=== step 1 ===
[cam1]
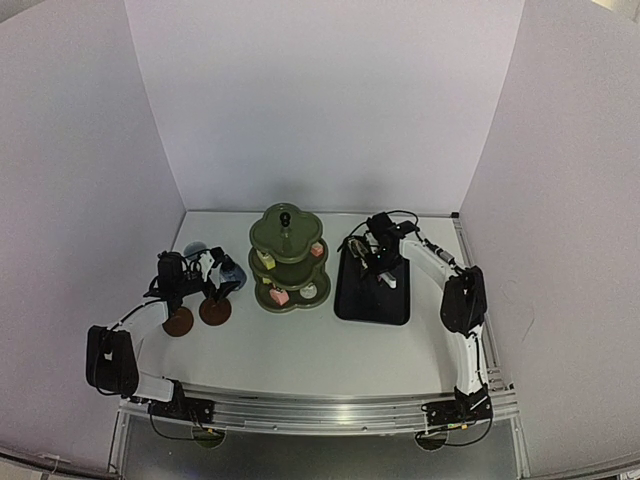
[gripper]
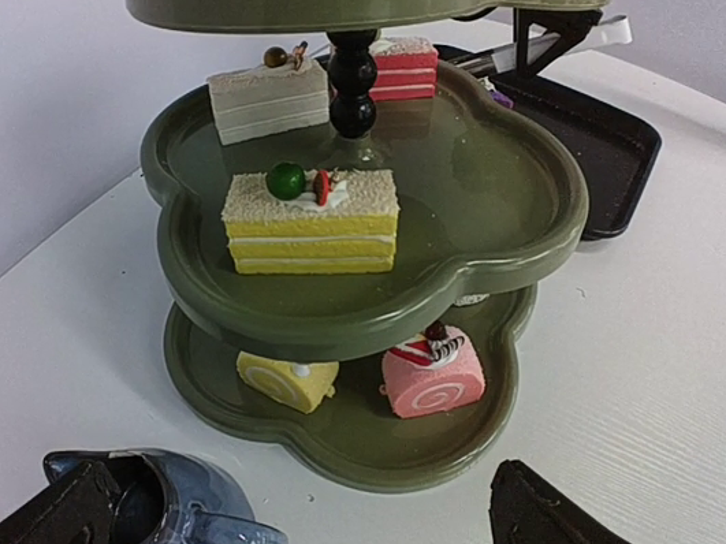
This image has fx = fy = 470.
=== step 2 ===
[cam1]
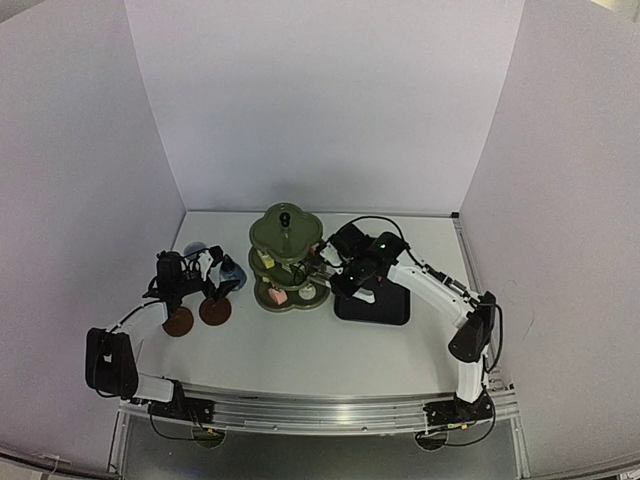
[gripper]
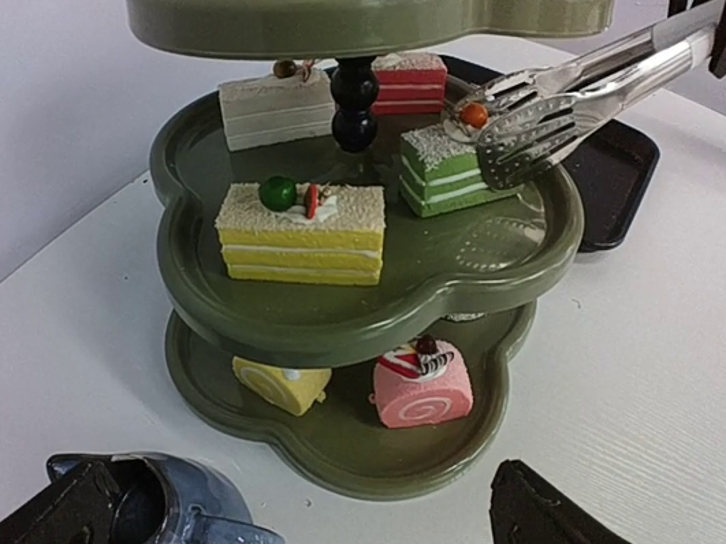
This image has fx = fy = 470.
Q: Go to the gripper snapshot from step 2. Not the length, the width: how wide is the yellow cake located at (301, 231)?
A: around 4.1 cm
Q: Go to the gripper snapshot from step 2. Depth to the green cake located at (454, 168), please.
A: around 20.3 cm
